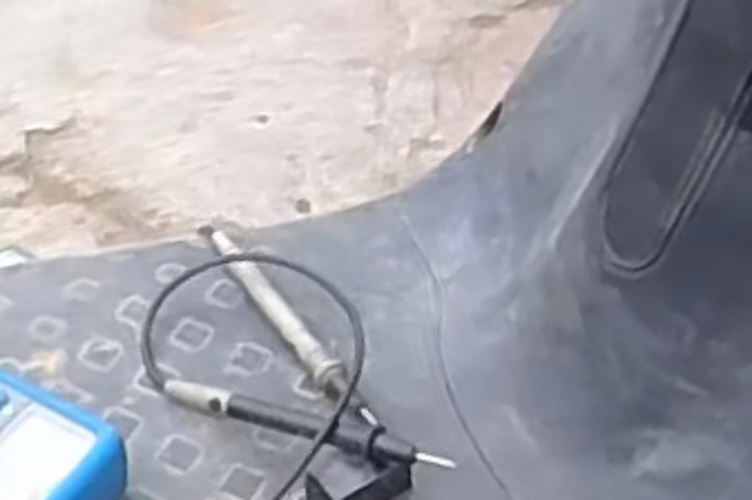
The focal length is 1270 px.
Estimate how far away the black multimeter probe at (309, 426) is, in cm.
47.6
